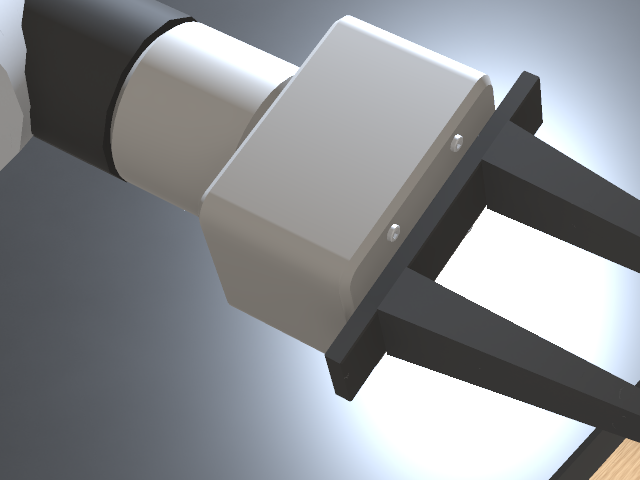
1. The surface at column 257, row 323 is how far from the surface at column 17, row 117 (mm)? Answer in JSON.
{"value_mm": 250}
2. From where this photo was taken, how far away is the surface at column 381, row 84 (mm)? Answer in JSON.
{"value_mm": 558}
3. Between the surface at column 242, row 30 and the surface at column 490, row 277, what's the distance (mm)? Answer in JSON.
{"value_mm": 212}
4. Seen from the camera, which is farther off, the surface at column 377, row 295 or the surface at column 242, row 30? Answer in JSON.
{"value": "surface at column 242, row 30"}
